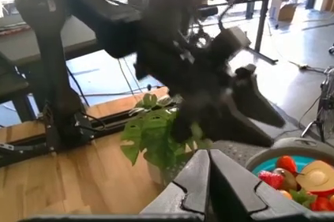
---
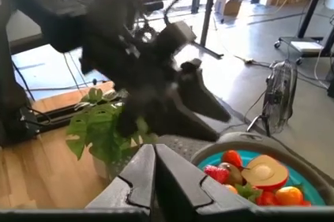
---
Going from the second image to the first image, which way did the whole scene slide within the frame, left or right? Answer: right
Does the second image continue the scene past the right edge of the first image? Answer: yes
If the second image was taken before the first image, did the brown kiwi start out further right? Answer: no
